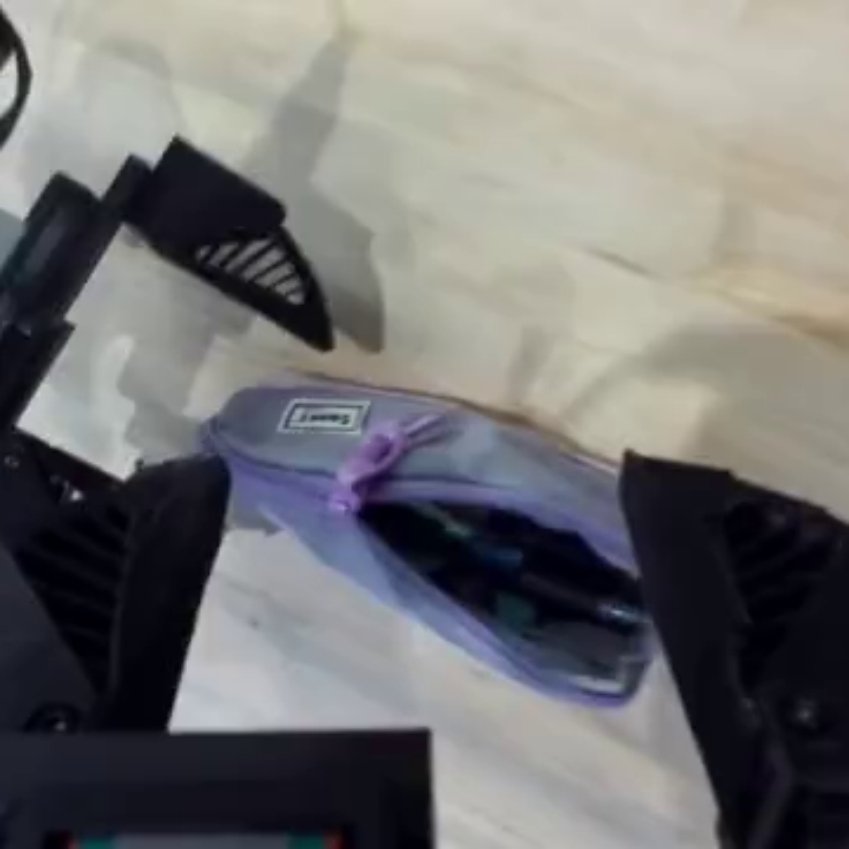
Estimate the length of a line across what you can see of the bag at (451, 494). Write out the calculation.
Actual size ≈ 8.6 cm
Opposite edges: (396, 606), (489, 418)
Apparent size = √((489 - 396)² + (606 - 418)²) = 210 px
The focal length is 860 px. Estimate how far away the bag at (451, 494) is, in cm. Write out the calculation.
Distance from the camera = focal length · actual size / apparent size = 860 · 8.6 / 210 = 35.2 cm
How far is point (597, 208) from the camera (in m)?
0.404
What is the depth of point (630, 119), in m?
0.400
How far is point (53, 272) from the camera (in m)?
0.317
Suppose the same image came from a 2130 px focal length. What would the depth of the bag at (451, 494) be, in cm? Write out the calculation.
Distance from the camera = focal length · actual size / apparent size = 2130 · 8.6 / 210 = 87.2 cm
